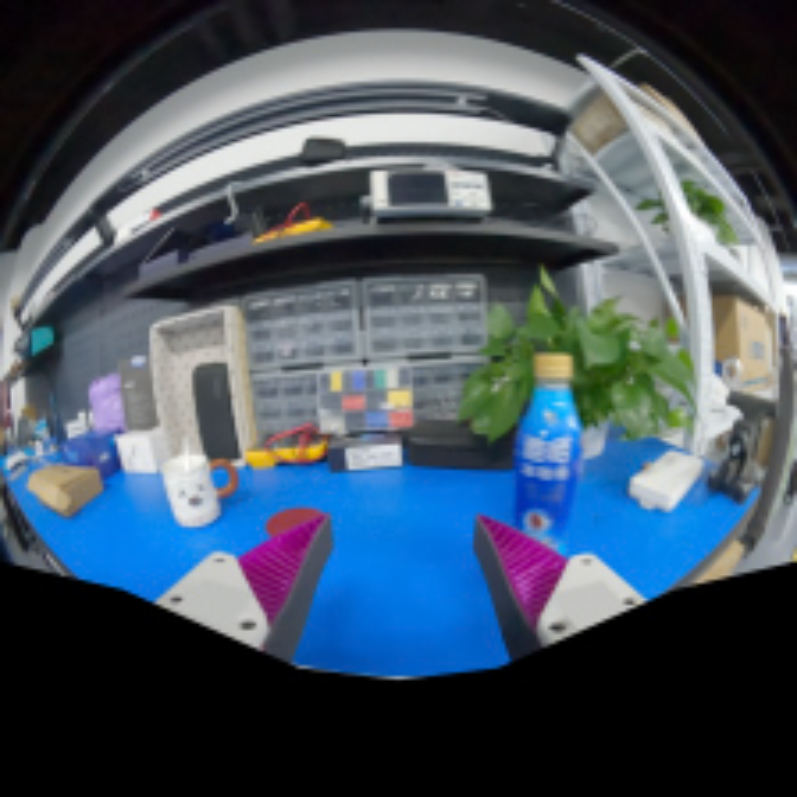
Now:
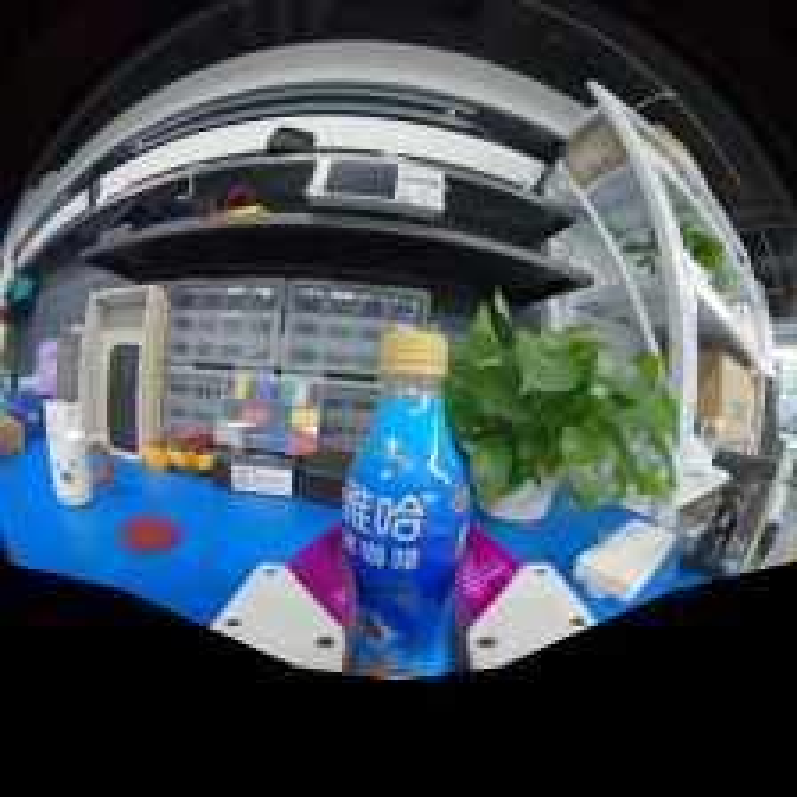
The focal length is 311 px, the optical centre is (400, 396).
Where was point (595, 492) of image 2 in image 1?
[638, 428]
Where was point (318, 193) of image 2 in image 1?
[383, 207]
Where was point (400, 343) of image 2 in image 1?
[548, 366]
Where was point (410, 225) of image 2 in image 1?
[465, 224]
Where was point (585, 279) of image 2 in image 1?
[610, 249]
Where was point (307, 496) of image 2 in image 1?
[415, 462]
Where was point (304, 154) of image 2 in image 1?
[341, 162]
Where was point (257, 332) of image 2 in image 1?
[340, 330]
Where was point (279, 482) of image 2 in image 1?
[389, 455]
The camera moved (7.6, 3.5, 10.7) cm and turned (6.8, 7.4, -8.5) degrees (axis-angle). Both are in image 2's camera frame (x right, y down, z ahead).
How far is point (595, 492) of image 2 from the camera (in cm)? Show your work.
In image 1: (638, 428)
Lens distortion: too large to triangulate
Depth ≈ 22.3 cm
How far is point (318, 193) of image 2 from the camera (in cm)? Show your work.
In image 1: (383, 207)
Lens distortion: too large to triangulate
Depth ≈ 38.3 cm
